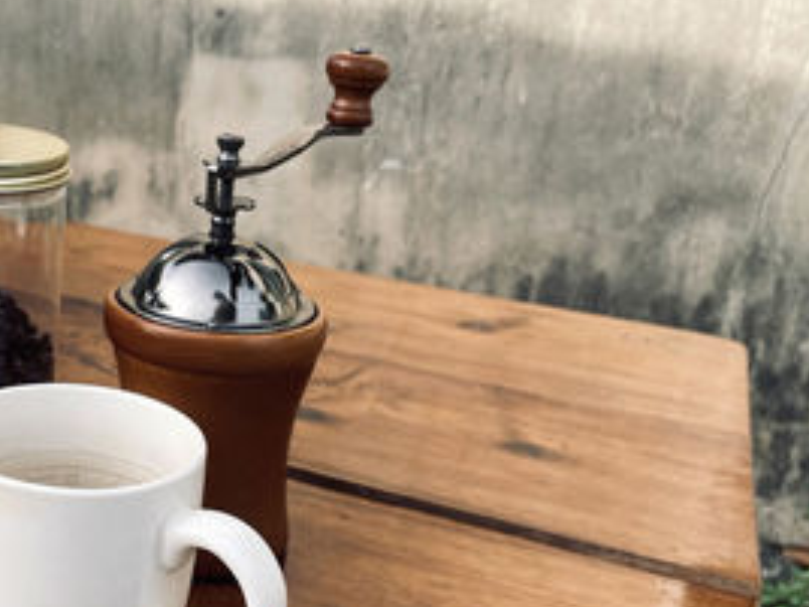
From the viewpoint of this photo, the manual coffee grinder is 0.67 m away.
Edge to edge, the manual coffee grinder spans 0.08 m.
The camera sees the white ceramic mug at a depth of 0.58 m.
